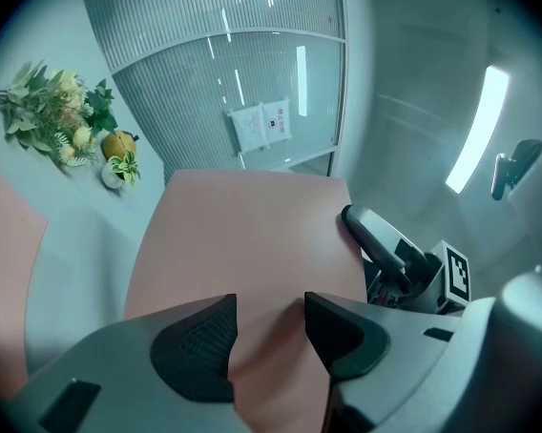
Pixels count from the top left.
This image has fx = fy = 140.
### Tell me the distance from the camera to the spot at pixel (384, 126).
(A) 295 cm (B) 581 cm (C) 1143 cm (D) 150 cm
D

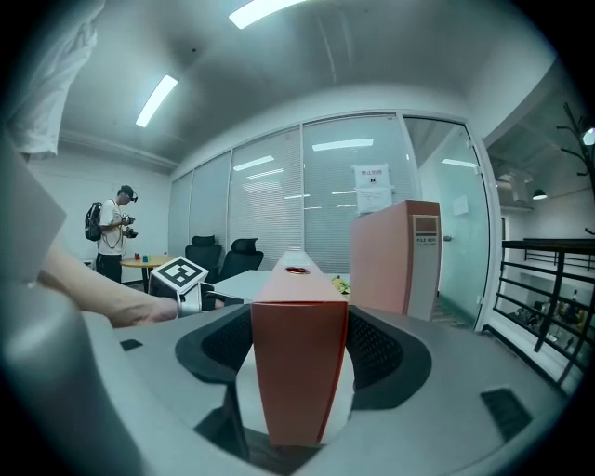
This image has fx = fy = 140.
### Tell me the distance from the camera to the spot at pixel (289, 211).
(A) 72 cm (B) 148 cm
B

